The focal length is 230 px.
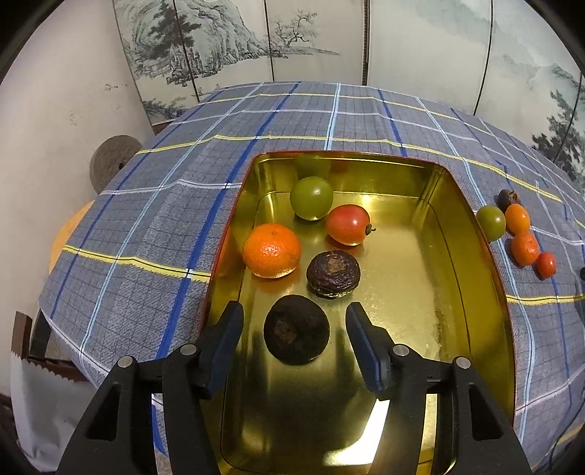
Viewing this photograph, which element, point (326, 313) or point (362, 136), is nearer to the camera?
point (326, 313)

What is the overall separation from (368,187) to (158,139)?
39.6cm

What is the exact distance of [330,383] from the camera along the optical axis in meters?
0.121

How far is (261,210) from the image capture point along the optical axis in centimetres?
19.2

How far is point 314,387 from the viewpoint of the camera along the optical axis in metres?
0.120

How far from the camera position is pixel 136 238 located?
19.8 centimetres

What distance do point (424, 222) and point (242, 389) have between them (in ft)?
0.673

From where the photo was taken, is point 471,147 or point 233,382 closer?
point 233,382

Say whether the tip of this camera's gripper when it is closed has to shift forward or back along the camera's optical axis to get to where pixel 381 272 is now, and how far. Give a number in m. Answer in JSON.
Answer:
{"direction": "forward", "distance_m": 0.031}

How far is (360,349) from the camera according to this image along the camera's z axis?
0.086 m

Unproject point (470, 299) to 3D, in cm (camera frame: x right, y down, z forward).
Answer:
(13.6, 4.0, 13.0)

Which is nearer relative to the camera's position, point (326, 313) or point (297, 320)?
point (297, 320)

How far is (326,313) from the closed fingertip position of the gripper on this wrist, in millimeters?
30

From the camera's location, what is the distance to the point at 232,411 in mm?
112

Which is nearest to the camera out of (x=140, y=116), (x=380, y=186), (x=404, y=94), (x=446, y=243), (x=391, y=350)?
(x=391, y=350)

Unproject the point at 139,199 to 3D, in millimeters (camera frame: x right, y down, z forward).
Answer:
(-201, -63, 238)

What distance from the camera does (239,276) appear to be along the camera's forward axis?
0.513 feet

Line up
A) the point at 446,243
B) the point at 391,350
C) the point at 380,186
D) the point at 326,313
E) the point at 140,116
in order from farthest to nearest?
the point at 140,116 → the point at 380,186 → the point at 446,243 → the point at 326,313 → the point at 391,350

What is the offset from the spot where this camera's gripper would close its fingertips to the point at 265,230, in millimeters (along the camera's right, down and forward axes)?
(-18, -46, 18)

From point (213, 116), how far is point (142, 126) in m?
1.394

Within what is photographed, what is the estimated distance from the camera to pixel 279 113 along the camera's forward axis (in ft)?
1.126

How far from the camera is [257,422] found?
0.107 m

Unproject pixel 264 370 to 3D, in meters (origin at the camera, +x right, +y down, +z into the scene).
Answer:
(-0.018, 0.079, 0.128)

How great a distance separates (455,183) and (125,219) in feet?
1.157

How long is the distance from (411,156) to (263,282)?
24.4cm

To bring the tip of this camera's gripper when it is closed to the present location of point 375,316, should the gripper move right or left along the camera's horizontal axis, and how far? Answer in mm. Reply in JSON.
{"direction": "right", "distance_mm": 57}

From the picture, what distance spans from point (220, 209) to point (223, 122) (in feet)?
0.747
